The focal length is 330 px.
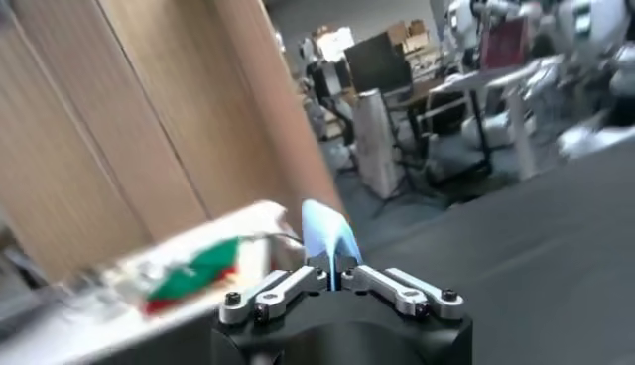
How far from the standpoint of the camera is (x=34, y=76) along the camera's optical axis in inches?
64.10

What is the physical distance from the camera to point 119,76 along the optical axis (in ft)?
5.029

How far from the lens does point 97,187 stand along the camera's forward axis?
1.830m

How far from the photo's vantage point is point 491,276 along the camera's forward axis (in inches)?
17.86

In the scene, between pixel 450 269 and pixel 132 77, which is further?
pixel 132 77

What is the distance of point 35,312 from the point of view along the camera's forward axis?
103.1 centimetres

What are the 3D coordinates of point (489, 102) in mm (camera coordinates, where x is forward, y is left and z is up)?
(3003, -1594, 751)

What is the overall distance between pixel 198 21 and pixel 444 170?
227.2 cm

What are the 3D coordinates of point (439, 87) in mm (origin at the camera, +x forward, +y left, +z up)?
(1985, -741, 586)

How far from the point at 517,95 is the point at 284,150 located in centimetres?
126.8

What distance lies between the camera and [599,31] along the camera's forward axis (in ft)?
5.255

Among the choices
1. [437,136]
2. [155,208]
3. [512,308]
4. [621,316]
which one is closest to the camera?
[621,316]

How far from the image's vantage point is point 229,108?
1.770 m

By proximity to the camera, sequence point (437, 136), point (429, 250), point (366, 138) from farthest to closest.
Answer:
point (437, 136), point (366, 138), point (429, 250)

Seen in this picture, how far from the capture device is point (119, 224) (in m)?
1.911

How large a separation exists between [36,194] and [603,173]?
7.452ft

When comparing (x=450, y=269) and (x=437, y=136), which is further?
(x=437, y=136)

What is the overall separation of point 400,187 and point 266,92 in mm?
1508

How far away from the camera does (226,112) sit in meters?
1.764

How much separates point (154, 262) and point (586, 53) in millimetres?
2226

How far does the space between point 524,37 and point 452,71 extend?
4.227ft

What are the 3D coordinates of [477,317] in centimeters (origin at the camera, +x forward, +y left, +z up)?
(40.2, -19.9, -16.7)
